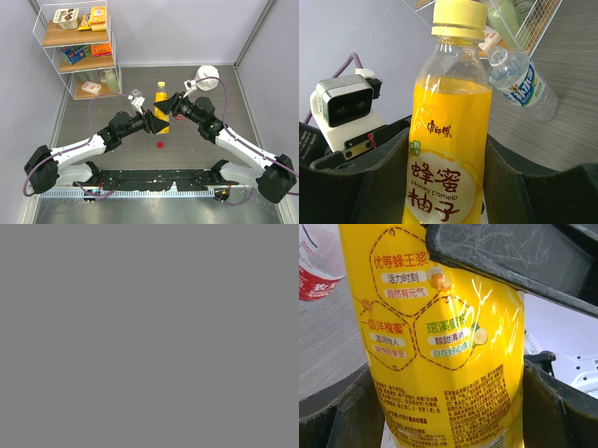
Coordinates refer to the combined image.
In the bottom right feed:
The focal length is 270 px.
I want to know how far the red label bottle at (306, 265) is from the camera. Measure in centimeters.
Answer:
~25.8 centimeters.
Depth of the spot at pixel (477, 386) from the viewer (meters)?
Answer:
~0.092 meters.
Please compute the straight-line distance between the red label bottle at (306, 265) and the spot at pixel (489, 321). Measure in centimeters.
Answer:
~23.4 centimeters.
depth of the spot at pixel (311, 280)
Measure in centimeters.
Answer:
~27.2 centimeters.
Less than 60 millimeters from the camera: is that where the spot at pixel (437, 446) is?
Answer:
Nope.
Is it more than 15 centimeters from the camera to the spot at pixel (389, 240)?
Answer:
Nope.
